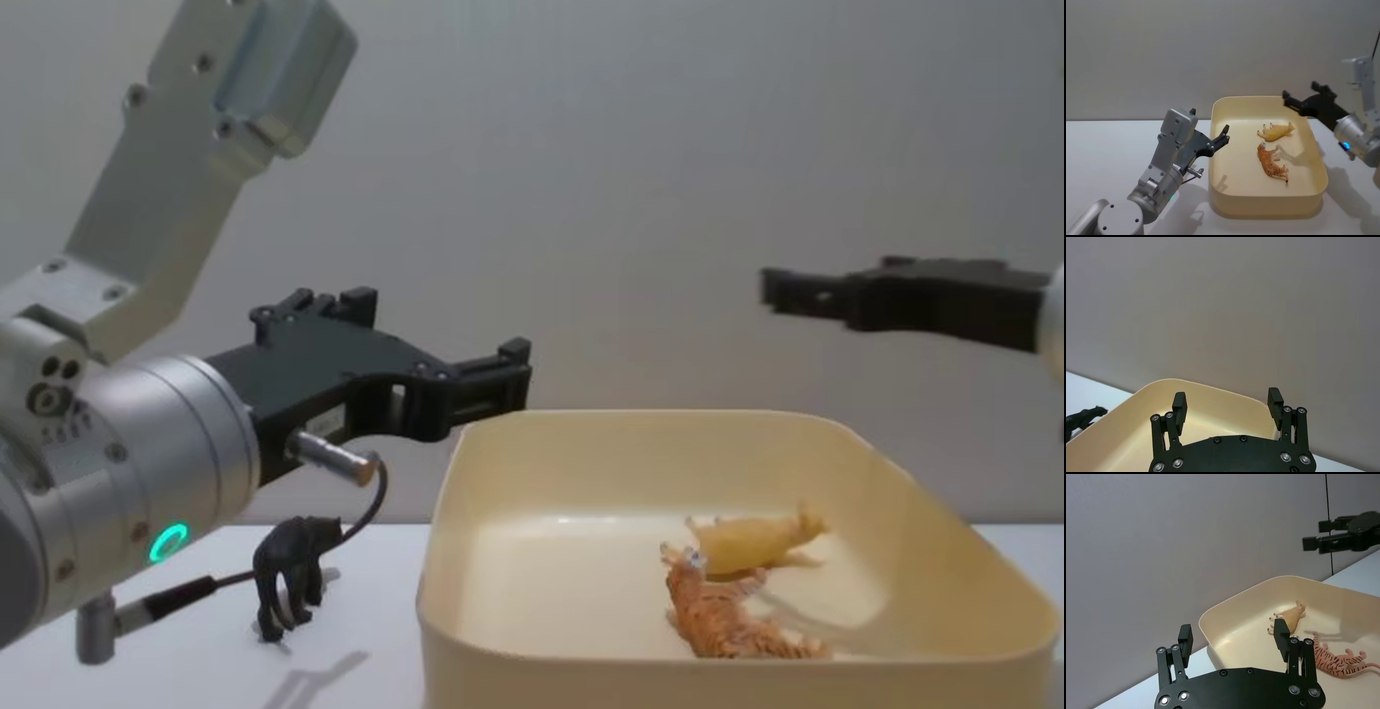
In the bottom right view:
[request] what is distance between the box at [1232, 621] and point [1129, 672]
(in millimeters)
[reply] 229
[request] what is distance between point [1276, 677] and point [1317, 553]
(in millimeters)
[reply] 467
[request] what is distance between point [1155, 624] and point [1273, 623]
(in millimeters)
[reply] 246
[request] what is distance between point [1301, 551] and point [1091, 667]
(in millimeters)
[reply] 501
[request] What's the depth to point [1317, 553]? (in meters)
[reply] 0.503
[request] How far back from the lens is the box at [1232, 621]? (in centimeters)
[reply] 43.4
